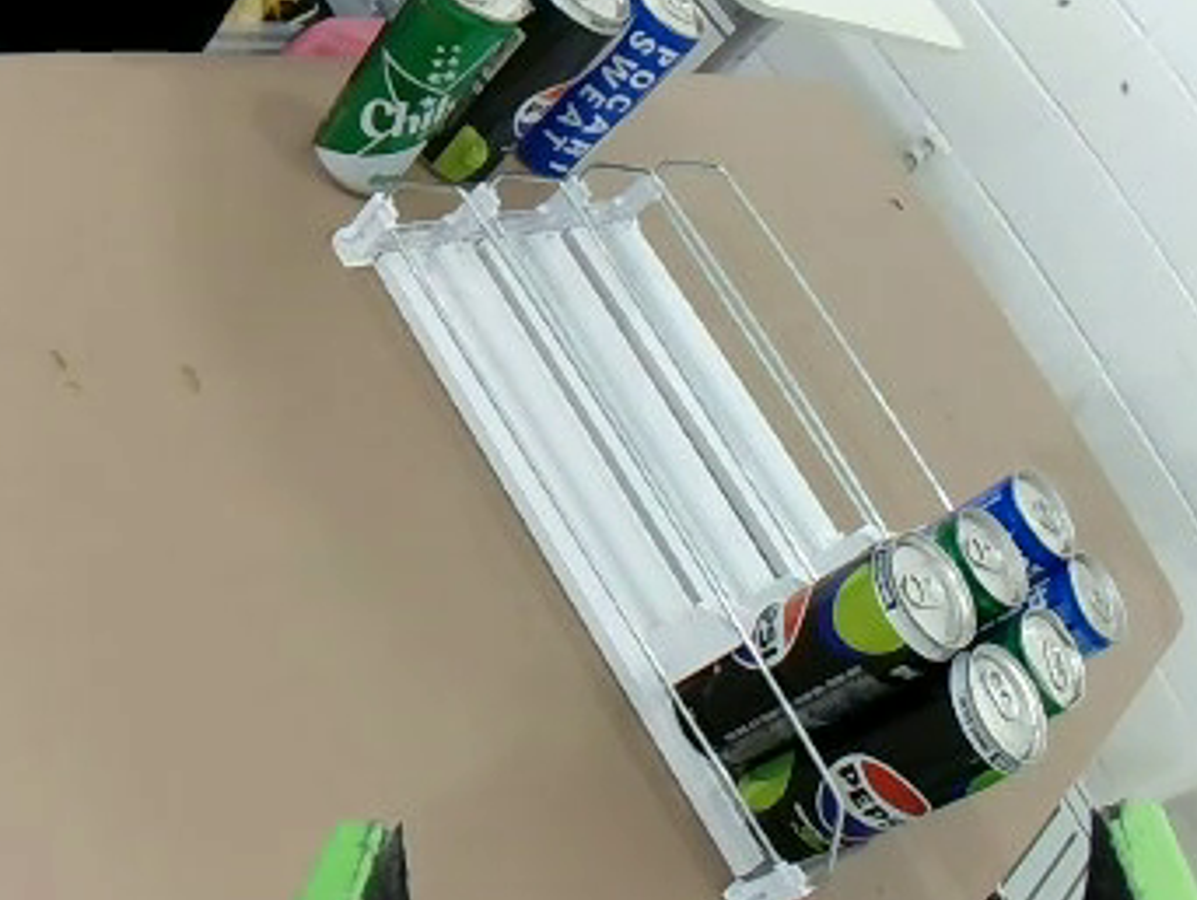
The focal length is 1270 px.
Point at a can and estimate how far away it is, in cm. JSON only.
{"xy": [456, 29], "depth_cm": 56.1}
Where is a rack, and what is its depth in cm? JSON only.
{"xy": [673, 467], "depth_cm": 67.1}
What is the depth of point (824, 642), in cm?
50.6
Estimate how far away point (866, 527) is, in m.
0.77
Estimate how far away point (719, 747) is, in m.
0.55
